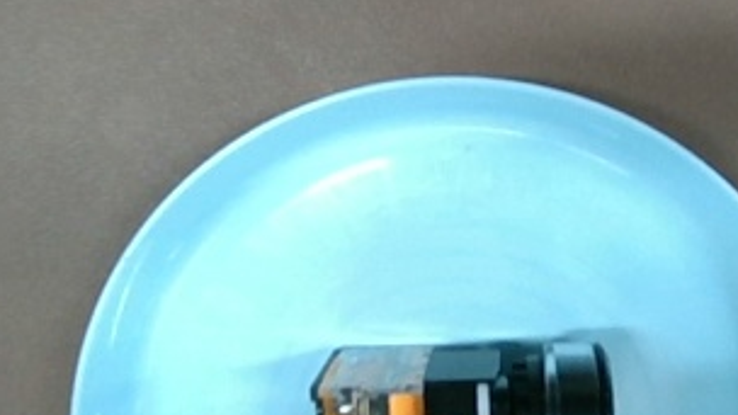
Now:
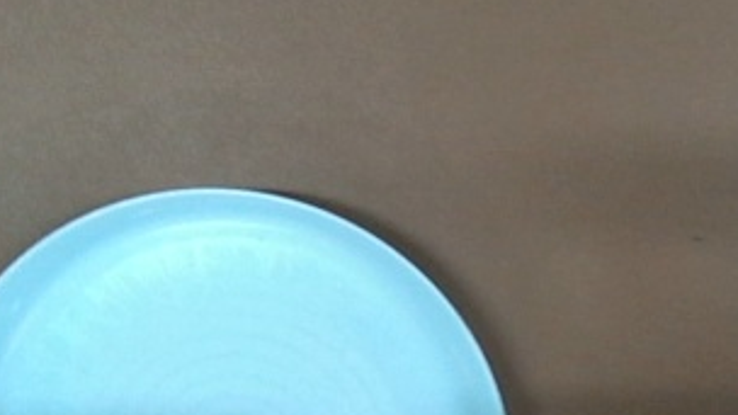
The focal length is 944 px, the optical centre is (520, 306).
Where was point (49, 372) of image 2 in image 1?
[213, 356]
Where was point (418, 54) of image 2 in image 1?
out of view
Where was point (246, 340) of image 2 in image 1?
[465, 289]
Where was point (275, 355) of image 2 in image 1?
[505, 304]
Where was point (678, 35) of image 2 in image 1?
out of view
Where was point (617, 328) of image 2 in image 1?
out of view
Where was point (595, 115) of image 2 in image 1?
out of view
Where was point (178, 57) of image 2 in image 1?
out of view
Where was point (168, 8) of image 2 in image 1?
out of view
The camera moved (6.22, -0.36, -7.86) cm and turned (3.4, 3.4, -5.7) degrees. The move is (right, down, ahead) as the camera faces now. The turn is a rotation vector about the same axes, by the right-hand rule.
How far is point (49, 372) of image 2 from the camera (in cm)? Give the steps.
Match in image 1: (213, 356)
Lens distortion: small
With the camera's turn undone = (213, 356) rotated by (-3.4, -3.4, 5.7) degrees = (142, 380)
Shift in x = 142 - 49 = 93 px
Pixels from centre = 142 - 520 = -378 px
Depth = (focal length * move right - pixels from centre * move ahead) / shift = (944 * 6.22 - (-378) * (-7.86)) / 93 = (5871.68 - 2971.08) / 93 = 2900.6 / 93 = 31.2 cm
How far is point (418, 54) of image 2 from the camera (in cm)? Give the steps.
Match in image 1: out of view, so can't triangulate
Estimated depth: about 30.2 cm
